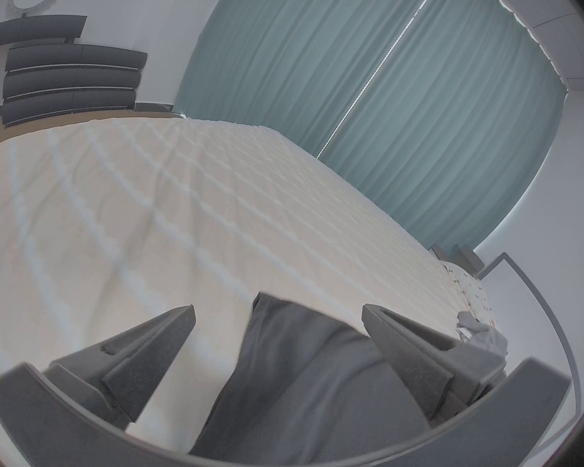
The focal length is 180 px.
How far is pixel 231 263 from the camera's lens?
8.80 inches

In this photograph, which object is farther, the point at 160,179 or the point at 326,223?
the point at 326,223

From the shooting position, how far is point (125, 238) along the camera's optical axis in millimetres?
154

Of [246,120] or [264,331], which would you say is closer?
[264,331]

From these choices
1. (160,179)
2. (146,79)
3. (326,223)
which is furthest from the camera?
(146,79)

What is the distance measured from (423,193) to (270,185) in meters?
1.450

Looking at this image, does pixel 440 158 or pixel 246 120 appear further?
pixel 246 120

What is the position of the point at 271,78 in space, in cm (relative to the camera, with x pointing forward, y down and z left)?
(119.4, -127.0, 14.7)

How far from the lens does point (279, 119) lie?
4.416 ft

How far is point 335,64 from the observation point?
1.029 m

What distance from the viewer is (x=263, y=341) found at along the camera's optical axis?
0.544 ft

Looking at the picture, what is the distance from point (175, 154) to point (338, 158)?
1.302 meters

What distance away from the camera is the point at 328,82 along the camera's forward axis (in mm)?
1118

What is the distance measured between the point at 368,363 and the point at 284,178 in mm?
495

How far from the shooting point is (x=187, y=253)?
0.635 feet

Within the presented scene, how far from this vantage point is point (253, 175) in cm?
43.6

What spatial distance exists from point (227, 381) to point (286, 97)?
5.441 feet

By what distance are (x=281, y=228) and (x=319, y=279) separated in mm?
115

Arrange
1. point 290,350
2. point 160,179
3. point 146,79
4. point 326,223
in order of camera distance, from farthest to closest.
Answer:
point 146,79
point 326,223
point 160,179
point 290,350

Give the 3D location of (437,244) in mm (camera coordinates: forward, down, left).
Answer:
(1492, 128, -1381)

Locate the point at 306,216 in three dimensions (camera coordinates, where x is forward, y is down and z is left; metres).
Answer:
(0.435, -0.039, -0.034)

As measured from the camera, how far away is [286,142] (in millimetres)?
1002

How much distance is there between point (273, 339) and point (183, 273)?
11.7 centimetres
